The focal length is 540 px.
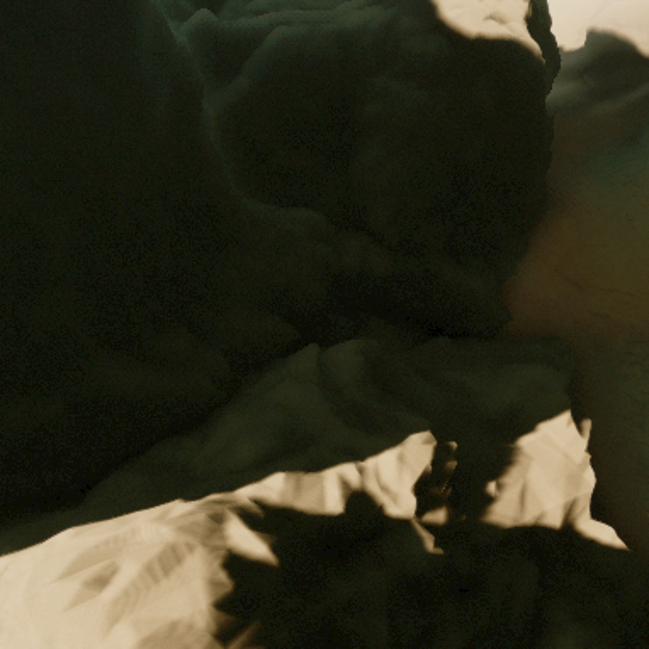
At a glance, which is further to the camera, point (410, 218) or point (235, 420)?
point (410, 218)

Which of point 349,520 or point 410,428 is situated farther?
point 410,428

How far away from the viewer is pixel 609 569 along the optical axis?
12248 mm

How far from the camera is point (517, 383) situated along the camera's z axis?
1593cm

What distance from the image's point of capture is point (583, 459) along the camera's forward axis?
14.2 m

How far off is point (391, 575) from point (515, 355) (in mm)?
10322

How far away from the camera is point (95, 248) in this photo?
54.1 ft

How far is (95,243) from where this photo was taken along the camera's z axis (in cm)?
1652

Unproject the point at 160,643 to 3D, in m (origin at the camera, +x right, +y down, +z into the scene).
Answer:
(-2.07, 4.10, 7.00)

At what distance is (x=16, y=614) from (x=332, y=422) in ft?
24.5

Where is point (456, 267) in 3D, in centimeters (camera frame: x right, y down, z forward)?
(558, -234, 2243)

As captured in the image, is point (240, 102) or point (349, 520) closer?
point (349, 520)

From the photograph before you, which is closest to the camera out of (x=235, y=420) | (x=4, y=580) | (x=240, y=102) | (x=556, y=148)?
(x=4, y=580)

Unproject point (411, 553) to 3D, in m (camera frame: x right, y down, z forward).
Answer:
(1.79, 4.60, 10.60)

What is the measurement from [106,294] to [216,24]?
1713 centimetres

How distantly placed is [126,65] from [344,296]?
10.9 meters

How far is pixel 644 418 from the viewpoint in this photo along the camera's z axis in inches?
679

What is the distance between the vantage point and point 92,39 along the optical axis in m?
15.9

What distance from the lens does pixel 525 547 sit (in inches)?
475

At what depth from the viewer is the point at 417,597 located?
1018cm

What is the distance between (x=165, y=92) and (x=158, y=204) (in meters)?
3.74

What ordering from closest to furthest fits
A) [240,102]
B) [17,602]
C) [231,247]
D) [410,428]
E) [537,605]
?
[17,602] < [537,605] < [410,428] < [231,247] < [240,102]

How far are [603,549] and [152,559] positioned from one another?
1058 cm
